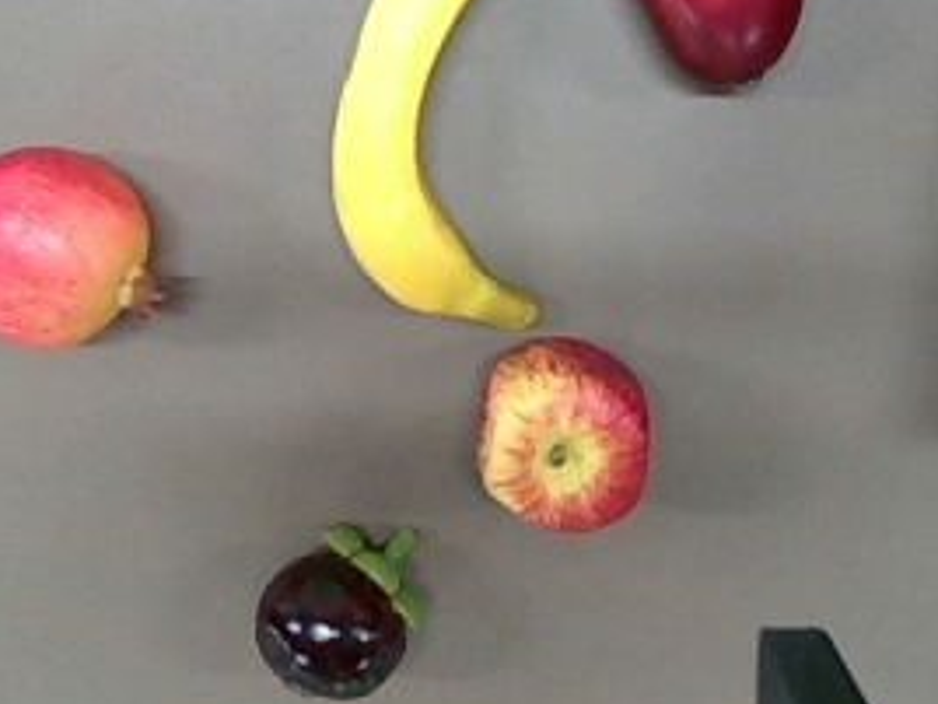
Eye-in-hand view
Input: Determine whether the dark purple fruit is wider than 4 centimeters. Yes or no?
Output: Yes.
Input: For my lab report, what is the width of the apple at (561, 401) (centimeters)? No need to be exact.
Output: 6
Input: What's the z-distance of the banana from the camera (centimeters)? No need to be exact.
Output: 53
